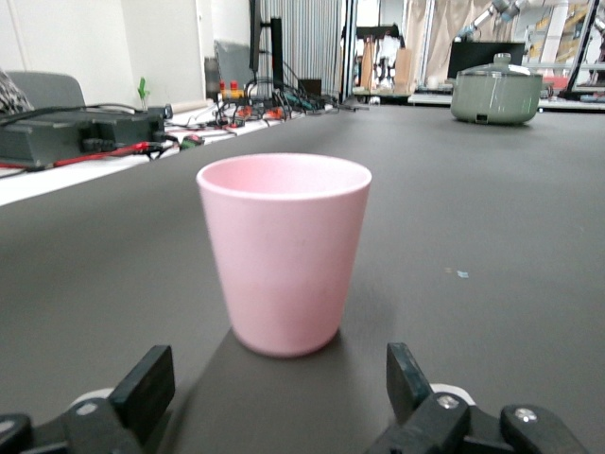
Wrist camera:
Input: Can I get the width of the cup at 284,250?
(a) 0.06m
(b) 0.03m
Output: a
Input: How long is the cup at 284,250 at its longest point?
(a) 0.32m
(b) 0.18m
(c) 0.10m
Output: c
